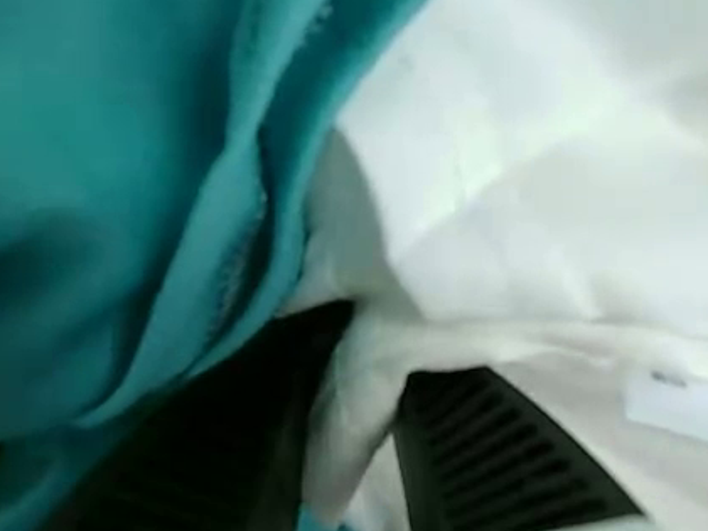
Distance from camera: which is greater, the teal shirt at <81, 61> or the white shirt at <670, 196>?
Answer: The more distant is the white shirt.
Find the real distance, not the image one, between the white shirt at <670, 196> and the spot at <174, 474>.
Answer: Somewhere around 7.6 cm.
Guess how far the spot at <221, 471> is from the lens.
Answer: 9.2 cm or so.
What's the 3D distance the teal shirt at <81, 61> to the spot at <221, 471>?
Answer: Close to 4.8 cm.
